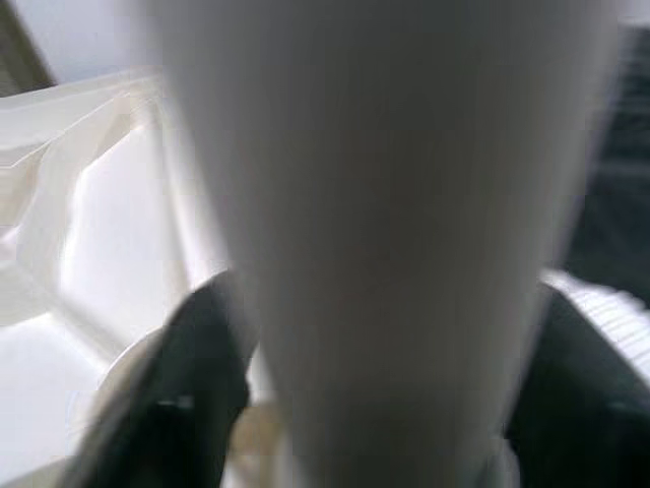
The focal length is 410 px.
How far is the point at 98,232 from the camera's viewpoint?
0.769 feet

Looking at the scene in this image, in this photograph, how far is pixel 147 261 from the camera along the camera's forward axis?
0.207 metres

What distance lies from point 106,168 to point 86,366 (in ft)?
0.616

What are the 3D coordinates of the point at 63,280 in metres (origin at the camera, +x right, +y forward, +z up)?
(-0.129, 0.202, -0.021)

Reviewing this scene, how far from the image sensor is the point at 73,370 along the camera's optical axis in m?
0.155

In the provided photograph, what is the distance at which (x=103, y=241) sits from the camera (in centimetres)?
22.6

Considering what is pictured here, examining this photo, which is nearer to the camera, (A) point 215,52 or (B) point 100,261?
(A) point 215,52

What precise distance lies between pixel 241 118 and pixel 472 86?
0.026 meters

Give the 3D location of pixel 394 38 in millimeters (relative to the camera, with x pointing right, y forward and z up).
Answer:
(7, 41, 20)

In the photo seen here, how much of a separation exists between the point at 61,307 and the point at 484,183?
19.7cm

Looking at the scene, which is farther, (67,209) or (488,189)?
(67,209)

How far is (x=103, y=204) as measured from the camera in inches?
10.24

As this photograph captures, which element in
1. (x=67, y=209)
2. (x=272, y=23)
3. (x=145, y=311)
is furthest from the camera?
(x=67, y=209)

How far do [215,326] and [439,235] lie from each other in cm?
4.2

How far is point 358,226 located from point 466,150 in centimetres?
1.6

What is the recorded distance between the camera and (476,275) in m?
0.057

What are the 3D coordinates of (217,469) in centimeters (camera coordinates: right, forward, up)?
(-1.7, 6.6, -3.8)

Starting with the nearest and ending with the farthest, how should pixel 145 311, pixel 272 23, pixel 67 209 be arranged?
pixel 272 23, pixel 145 311, pixel 67 209

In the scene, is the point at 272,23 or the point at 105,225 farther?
the point at 105,225

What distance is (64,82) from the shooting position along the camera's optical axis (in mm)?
421

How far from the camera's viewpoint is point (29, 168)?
0.308 m

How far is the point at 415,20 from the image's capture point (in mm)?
40

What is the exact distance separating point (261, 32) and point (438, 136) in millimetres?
22
